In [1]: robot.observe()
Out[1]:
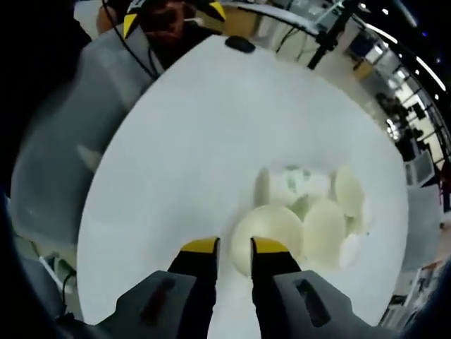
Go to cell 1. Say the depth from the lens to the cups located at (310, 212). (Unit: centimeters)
The scene depth at the cups located at (310, 212) is 13.6 cm.
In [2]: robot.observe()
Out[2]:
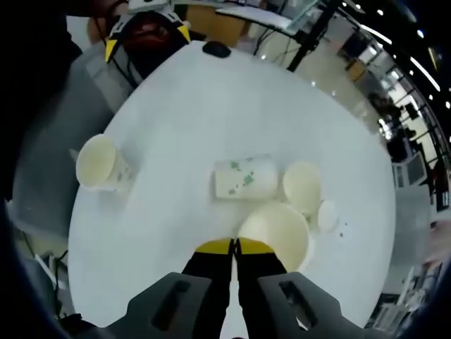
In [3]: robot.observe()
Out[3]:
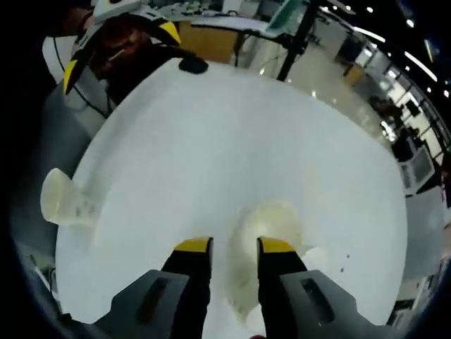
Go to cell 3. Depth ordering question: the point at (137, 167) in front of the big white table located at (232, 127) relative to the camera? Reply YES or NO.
YES
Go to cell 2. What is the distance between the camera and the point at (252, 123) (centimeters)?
Looking through the camera, the point at (252, 123) is about 30.6 cm away.
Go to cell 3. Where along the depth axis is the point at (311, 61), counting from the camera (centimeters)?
The image puts the point at (311, 61) at a depth of 293.0 cm.
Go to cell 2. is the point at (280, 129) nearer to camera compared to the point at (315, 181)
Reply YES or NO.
NO
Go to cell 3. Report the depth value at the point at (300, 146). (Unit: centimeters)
The point at (300, 146) is at a depth of 29.8 cm.
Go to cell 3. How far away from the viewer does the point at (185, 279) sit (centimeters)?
Seen from the camera, the point at (185, 279) lies at a depth of 5.7 cm.
